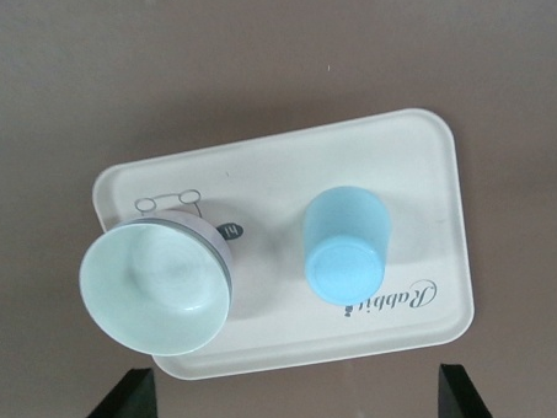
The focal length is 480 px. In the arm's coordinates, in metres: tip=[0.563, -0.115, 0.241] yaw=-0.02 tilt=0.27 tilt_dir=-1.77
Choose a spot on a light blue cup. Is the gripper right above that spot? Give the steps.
Light blue cup: pixel (346, 220)
Spot straight below the gripper: (331, 166)
Error right in the picture: about 0.013 m
Error up in the picture: about -0.024 m
Picture right, in the arm's axes = (cos(yaw), sin(yaw)) = (cos(-0.02), sin(-0.02)) = (1.000, -0.020)
Picture up, in the arm's axes = (-sin(yaw), cos(yaw)) = (0.020, 1.000)
Move = error right * picture right + error up * picture up = 0.013 * (1.000, -0.020) + (-0.024) * (0.020, 1.000) = (0.013, -0.024) m
Target = tip + move = (0.563, -0.115) + (0.013, -0.024) = (0.576, -0.139) m
Distance to move = sqrt(0.013^2 + (-0.024)^2) = 0.027 m
Lined up (within 0.02 m)? 0.027 >= 0.02, so no
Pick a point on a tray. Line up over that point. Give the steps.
Tray: pixel (253, 188)
Spot straight below the gripper: (331, 166)
Error right in the picture: about -0.066 m
Error up in the picture: about -0.018 m
Picture right, in the arm's axes = (cos(yaw), sin(yaw)) = (cos(-0.02), sin(-0.02)) = (1.000, -0.020)
Picture up, in the arm's axes = (-sin(yaw), cos(yaw)) = (0.020, 1.000)
Move = error right * picture right + error up * picture up = -0.066 * (1.000, -0.020) + (-0.018) * (0.020, 1.000) = (-0.066, -0.017) m
Target = tip + move = (0.563, -0.115) + (-0.066, -0.017) = (0.497, -0.132) m
Distance to move = sqrt((-0.066)^2 + (-0.017)^2) = 0.068 m
Lined up already (within 0.02 m)? 0.068 >= 0.02, so no
